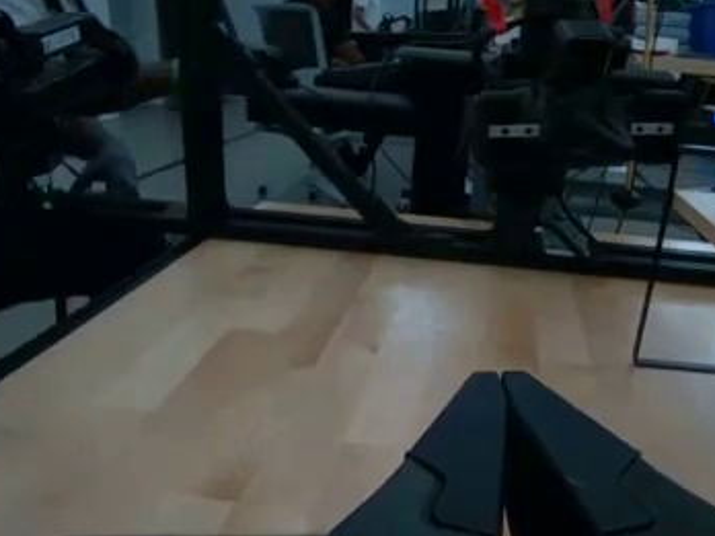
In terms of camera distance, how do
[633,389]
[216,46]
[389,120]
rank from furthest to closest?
[389,120] → [216,46] → [633,389]

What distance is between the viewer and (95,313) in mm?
600

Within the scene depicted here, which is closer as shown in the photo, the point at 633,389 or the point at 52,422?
the point at 52,422

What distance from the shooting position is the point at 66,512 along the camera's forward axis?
36.2cm

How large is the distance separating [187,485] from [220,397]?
9.7cm

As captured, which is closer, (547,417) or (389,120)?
(547,417)

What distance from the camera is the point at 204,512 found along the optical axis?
1.195 feet

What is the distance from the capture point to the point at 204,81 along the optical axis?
757 millimetres

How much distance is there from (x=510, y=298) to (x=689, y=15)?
7.500 feet

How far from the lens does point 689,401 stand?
483mm

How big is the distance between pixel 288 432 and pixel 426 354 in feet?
0.500

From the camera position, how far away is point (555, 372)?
520 millimetres

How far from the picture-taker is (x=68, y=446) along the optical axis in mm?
416

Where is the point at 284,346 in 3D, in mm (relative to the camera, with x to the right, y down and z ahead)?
(-57, 63, 550)

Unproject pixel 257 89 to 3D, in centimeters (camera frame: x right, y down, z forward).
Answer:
(-10.7, -19.7, 76.2)

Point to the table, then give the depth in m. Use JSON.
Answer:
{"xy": [247, 366], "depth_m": 0.518}

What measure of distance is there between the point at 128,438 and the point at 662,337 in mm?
454

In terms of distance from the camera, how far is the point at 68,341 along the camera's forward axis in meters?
0.548
